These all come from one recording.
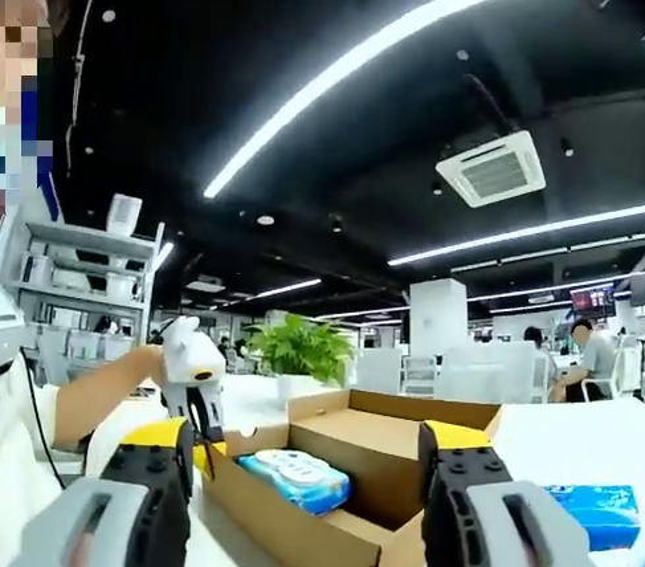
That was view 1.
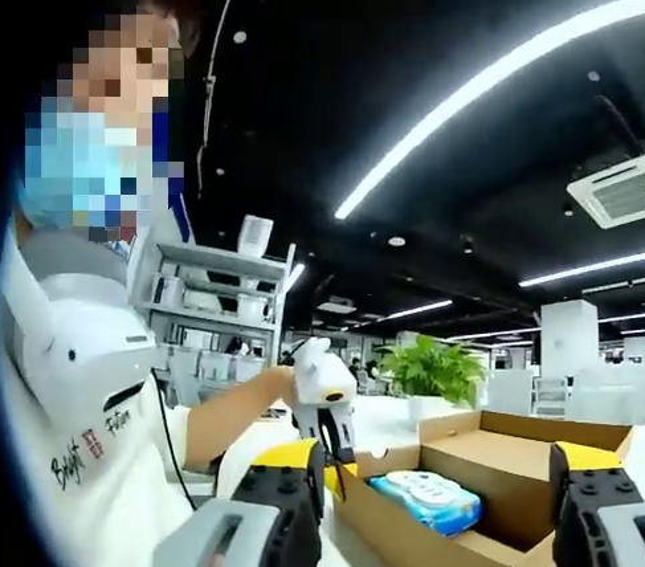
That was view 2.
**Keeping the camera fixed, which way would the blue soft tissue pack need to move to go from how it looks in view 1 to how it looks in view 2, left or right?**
right

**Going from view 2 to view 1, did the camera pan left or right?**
right

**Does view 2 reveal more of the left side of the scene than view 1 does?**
yes

